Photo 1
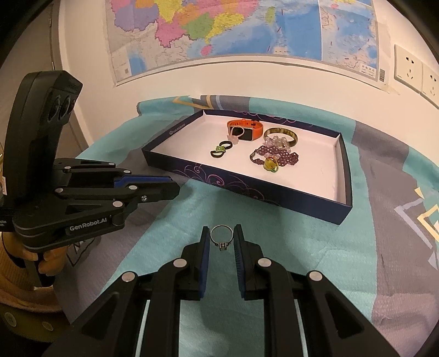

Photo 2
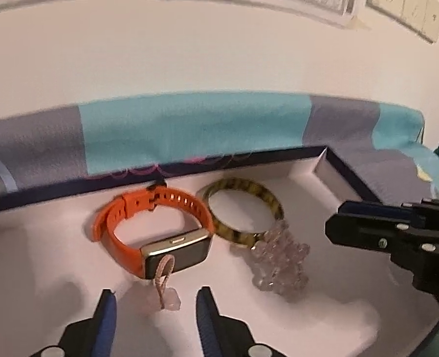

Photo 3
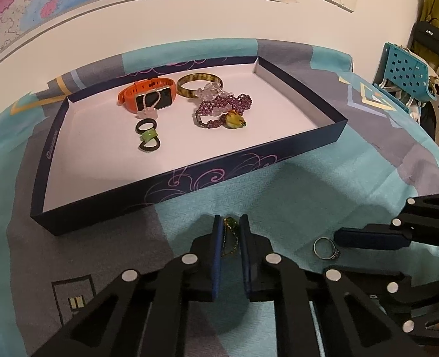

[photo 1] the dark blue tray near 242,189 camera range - 8 inches
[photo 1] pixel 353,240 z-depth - 5 inches
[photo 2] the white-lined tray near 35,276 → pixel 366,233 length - 8 inches
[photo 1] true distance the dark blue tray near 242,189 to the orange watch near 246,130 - 5 inches
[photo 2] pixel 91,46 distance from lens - 8 inches
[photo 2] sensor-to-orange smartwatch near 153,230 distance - 8 inches
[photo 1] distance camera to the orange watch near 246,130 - 11 inches
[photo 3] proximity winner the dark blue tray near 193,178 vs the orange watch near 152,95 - The dark blue tray
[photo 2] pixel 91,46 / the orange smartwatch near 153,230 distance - 6 inches
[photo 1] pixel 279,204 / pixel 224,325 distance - 5 inches
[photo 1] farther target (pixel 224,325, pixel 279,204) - Pixel 279,204
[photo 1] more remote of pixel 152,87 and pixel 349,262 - Pixel 152,87
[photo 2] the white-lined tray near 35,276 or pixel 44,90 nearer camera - The white-lined tray near 35,276
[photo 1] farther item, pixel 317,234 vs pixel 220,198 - Pixel 220,198
